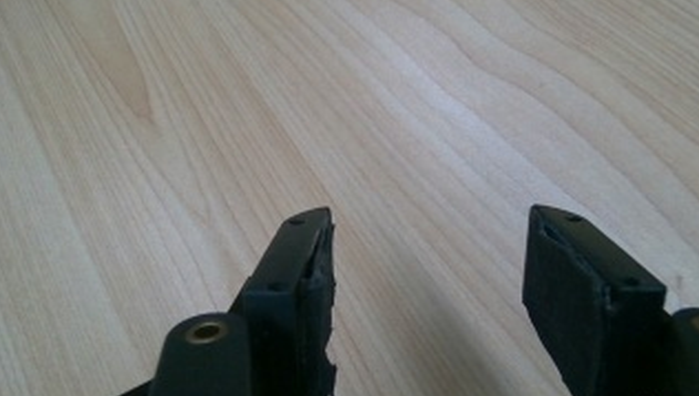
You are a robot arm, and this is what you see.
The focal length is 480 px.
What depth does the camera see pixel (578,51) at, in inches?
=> 6.5 inches
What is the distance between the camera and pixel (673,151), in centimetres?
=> 14.4 centimetres
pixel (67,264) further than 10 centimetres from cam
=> yes
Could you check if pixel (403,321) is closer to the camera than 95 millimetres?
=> no
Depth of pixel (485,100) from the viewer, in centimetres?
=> 16.3 centimetres
